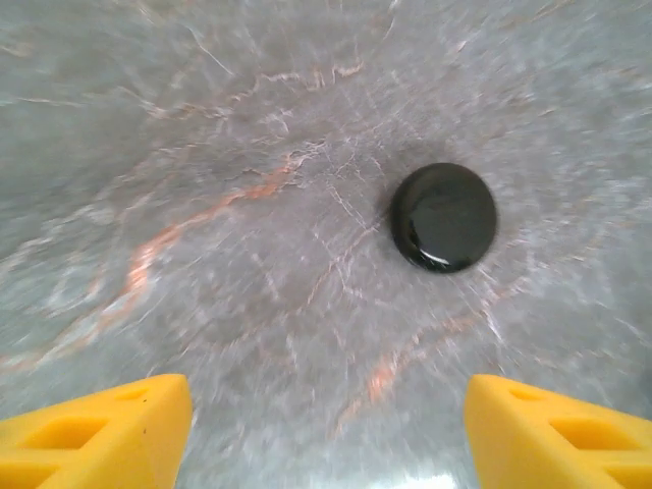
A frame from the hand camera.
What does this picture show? A glossy, dark round object rests on a veined, marble-look surface, with two yellow gripper fingers at the bottom edge of the view.
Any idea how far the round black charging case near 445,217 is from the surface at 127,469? The surface at 127,469 lies at a distance from the round black charging case near 445,217 of about 0.143 metres.
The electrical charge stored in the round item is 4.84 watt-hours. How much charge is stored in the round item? 4.84 watt-hours
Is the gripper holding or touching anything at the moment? No, the gripper is open and isn't holding anything.
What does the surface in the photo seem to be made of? It seems to be made of marble or a similar veined stone.
